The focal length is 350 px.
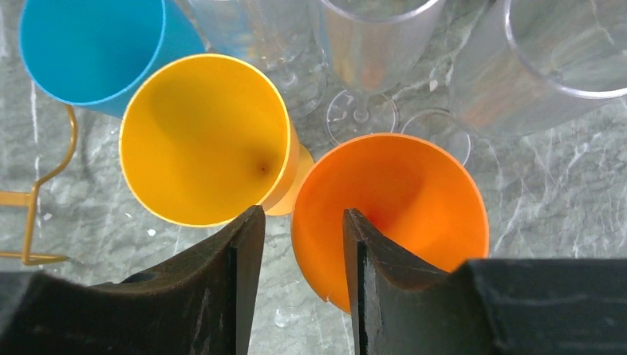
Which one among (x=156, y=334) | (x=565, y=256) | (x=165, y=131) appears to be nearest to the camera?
(x=156, y=334)

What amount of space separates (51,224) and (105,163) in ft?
0.26

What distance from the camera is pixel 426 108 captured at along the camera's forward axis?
314 mm

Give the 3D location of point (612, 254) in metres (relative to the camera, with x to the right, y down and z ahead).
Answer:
(0.250, 0.064, 0.285)

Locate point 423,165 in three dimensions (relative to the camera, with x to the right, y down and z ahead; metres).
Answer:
(0.056, -0.006, 0.173)

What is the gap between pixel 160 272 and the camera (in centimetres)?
8.0

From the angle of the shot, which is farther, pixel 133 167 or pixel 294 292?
pixel 294 292

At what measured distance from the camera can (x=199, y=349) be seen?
0.07 meters

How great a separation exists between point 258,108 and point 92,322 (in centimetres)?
17.8

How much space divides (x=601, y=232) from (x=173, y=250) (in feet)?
1.24

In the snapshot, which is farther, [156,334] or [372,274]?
[372,274]

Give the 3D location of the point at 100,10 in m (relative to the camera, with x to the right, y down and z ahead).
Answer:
(-0.129, -0.101, 0.208)

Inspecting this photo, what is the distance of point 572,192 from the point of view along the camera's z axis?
11.55 inches

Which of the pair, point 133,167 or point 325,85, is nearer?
point 133,167

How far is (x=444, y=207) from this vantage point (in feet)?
0.59

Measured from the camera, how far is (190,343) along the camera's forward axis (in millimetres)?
65

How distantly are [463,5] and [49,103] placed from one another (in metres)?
0.42

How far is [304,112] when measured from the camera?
32.6cm

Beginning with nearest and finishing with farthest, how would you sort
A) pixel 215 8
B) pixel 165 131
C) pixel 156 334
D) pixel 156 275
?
pixel 156 334, pixel 156 275, pixel 215 8, pixel 165 131

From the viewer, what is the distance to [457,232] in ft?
0.57

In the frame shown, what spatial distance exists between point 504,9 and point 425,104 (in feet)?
0.67

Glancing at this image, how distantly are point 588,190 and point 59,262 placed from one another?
0.49 meters

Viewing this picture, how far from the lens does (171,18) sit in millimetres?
173
